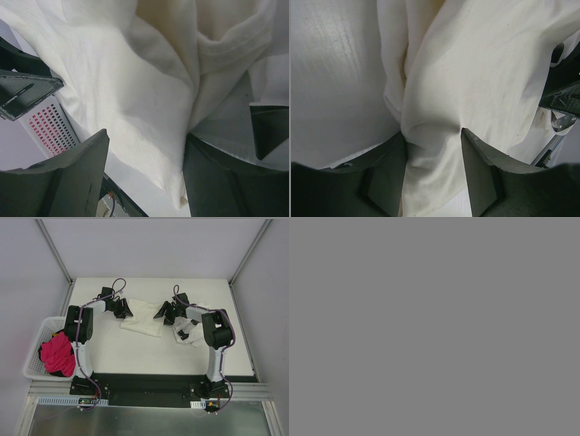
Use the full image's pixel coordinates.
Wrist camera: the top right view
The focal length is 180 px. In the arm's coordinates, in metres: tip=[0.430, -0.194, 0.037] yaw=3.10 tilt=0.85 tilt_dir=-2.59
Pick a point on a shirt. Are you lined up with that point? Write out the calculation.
Shirt: at (471, 67)
Spot straight below the gripper: (434, 131)
Error right in the picture ≈ 0.035 m
Error up in the picture ≈ 0.048 m
Picture right, in the arm's axes = (cos(yaw), sin(yaw)) = (cos(3.10), sin(3.10)) = (-0.999, 0.042)
Picture up, in the arm's axes = (-sin(yaw), cos(yaw)) = (-0.042, -0.999)
Move = error right * picture right + error up * picture up = 0.035 * (-0.999, 0.042) + 0.048 * (-0.042, -0.999) = (-0.037, -0.046) m
Target = tip + move = (0.430, -0.194) + (-0.037, -0.046) = (0.393, -0.240) m
Length of the move = sqrt((-0.037)^2 + (-0.046)^2) = 0.059 m
Lined up (within 0.02 m)? 0.059 >= 0.02, so no
